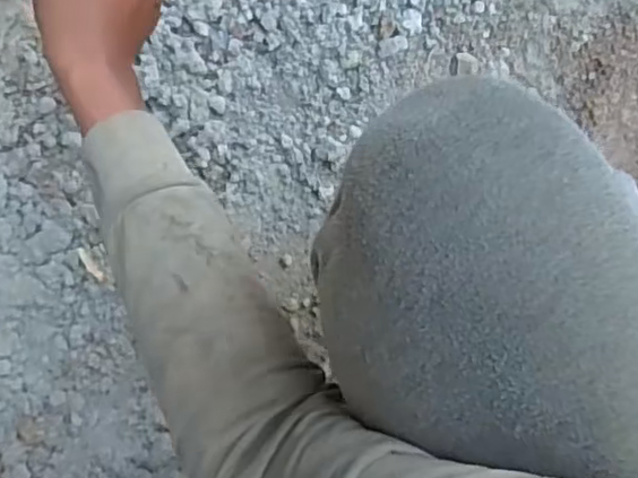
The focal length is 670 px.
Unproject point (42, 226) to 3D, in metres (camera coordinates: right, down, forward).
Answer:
(-0.265, -0.014, 0.640)

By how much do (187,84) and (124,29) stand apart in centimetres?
19.3

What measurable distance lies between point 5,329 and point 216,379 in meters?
0.356

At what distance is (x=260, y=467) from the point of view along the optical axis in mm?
348

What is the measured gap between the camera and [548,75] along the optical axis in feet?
2.047

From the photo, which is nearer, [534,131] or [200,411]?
[534,131]

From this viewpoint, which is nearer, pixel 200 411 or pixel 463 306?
pixel 463 306

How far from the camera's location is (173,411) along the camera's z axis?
39.0 cm

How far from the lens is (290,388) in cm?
37.3

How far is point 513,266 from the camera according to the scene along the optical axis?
248 mm

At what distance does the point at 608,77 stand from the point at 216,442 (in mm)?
490

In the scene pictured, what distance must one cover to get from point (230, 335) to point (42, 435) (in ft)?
1.220

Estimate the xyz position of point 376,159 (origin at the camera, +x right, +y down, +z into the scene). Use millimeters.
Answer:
(23, -33, 267)

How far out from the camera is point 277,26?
0.608m

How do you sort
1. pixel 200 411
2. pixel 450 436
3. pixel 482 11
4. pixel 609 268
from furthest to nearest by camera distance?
pixel 482 11, pixel 200 411, pixel 450 436, pixel 609 268

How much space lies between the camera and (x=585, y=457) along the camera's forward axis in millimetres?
270

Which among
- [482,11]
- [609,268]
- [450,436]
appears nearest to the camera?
[609,268]

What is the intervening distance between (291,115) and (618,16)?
323 millimetres

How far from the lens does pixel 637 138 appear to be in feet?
2.068

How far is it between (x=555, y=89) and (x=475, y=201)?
435mm

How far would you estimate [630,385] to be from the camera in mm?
264

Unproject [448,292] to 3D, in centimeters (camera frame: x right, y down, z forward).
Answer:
(4.9, 1.9, 25.6)

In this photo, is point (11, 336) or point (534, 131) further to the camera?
point (11, 336)
